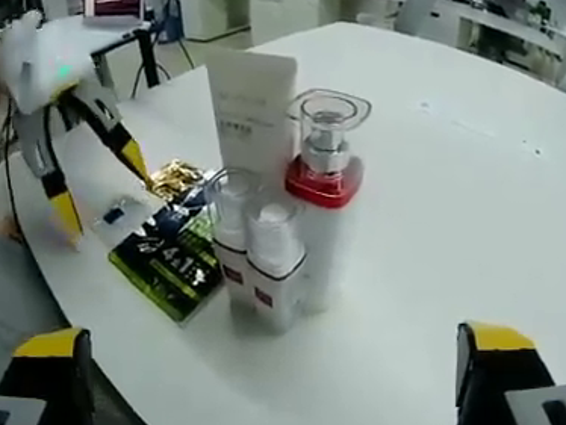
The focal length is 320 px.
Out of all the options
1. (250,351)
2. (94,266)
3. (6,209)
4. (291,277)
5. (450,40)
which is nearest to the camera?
(291,277)

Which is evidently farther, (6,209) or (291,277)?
(6,209)

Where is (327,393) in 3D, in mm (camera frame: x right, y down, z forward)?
(32, 129, 199)

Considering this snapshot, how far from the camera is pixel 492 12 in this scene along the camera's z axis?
219.9 centimetres

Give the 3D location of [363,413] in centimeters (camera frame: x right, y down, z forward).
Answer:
(5.7, 14.1, 18.6)

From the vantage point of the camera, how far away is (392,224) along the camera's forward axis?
0.312m

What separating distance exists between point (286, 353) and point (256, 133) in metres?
0.158

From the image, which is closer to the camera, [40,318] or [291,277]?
[291,277]

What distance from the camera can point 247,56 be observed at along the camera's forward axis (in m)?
0.149

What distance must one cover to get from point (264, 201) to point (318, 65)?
57.8 centimetres

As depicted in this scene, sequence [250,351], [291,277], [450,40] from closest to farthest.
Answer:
[291,277] < [250,351] < [450,40]

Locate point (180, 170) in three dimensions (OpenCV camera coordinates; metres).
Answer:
(-0.127, -0.052, 0.382)

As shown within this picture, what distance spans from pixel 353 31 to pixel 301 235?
0.983 m

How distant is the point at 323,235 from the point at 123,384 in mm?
187

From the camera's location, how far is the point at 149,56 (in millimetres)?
703

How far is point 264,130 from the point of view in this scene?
168 mm

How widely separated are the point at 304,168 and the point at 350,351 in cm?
14.5

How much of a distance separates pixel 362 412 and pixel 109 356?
19.6 cm

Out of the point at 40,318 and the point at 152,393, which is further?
the point at 40,318

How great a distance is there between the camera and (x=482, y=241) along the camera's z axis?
290mm

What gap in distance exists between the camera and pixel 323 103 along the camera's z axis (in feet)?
0.494

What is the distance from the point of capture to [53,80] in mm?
178

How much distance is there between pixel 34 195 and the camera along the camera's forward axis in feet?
1.158
